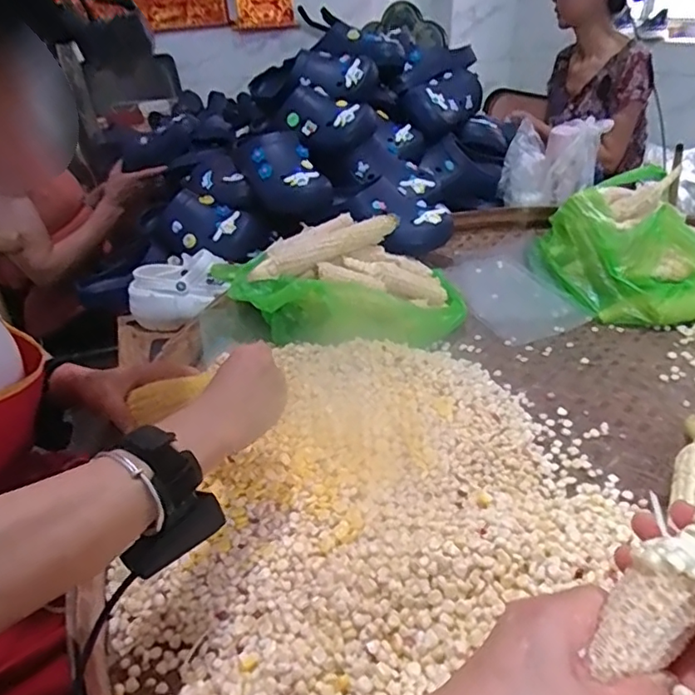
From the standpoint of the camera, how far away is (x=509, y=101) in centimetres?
235.8

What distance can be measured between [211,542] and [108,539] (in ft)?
0.592

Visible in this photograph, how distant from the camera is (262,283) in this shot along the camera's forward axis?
801 mm

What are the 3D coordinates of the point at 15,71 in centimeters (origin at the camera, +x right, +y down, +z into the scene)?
(-29.0, -24.1, 49.2)

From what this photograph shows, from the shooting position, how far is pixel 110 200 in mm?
1222

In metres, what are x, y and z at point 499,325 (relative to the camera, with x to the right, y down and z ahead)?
(0.241, -0.035, 0.897)

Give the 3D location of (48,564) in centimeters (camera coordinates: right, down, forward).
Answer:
(-15.9, 11.5, 30.0)

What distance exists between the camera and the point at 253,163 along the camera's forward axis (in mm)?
1011

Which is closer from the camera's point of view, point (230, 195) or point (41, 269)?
point (230, 195)

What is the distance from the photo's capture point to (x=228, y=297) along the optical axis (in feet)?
2.699

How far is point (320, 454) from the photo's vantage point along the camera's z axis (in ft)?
1.953

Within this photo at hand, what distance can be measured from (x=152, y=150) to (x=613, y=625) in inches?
50.79

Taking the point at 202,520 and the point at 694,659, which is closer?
the point at 694,659

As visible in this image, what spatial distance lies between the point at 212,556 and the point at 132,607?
73 mm

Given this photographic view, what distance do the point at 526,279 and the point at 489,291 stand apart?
8.3 centimetres

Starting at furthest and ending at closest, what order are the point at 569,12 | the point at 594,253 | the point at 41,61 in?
1. the point at 569,12
2. the point at 594,253
3. the point at 41,61

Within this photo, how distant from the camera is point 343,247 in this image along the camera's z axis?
82.5cm

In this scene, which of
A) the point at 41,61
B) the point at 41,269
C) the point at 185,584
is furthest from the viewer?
the point at 41,269

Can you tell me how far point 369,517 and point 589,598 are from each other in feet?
0.812

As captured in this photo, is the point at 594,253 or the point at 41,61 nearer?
the point at 41,61

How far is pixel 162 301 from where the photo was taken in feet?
3.058

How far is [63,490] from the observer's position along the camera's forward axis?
327 millimetres

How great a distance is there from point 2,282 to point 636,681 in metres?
1.288
